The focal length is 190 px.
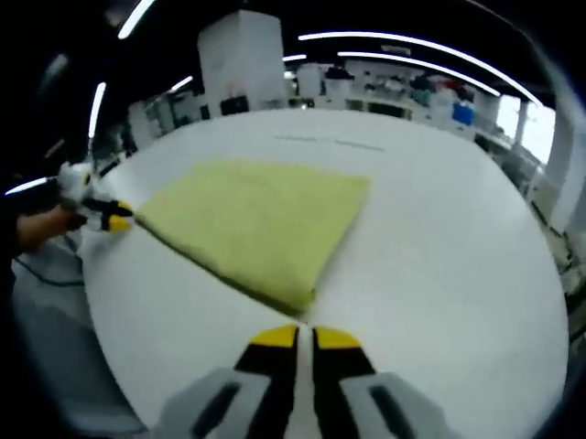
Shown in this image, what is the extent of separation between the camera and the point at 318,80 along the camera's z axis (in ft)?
5.88

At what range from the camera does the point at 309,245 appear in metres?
0.17

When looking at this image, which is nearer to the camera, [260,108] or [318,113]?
[318,113]

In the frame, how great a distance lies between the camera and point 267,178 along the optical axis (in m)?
0.28

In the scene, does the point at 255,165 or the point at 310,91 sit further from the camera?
the point at 310,91

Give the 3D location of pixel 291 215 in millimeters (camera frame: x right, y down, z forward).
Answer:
(-9, -22, 209)

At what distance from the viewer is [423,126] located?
1.661ft

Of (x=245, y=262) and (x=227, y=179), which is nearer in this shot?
(x=245, y=262)

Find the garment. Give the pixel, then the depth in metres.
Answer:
(256, 216), 0.217 metres

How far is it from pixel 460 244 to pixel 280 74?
2.94 metres

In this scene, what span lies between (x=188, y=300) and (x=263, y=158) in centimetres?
29.4

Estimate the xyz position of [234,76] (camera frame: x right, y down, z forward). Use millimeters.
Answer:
(-951, -2314, 1969)

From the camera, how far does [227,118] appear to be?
0.96 meters

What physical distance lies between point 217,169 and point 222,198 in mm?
124

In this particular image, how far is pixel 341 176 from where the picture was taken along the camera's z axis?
10.28 inches

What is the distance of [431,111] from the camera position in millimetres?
1405

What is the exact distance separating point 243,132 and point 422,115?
6.729 ft

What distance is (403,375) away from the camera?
0.288 feet
